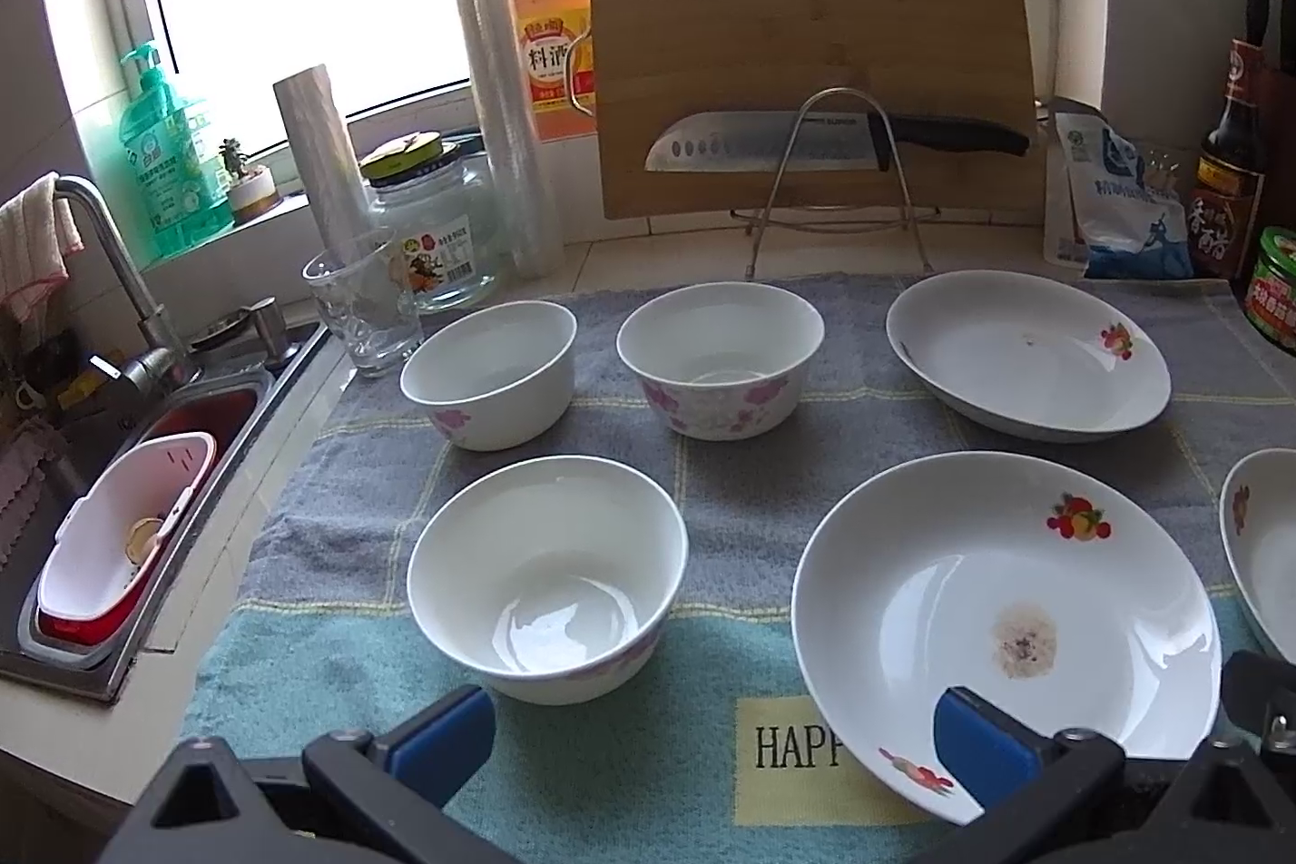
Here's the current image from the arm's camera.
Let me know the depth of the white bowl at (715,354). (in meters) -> About 0.399 meters.
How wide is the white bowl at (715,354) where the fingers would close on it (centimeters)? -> About 10.2 centimeters.
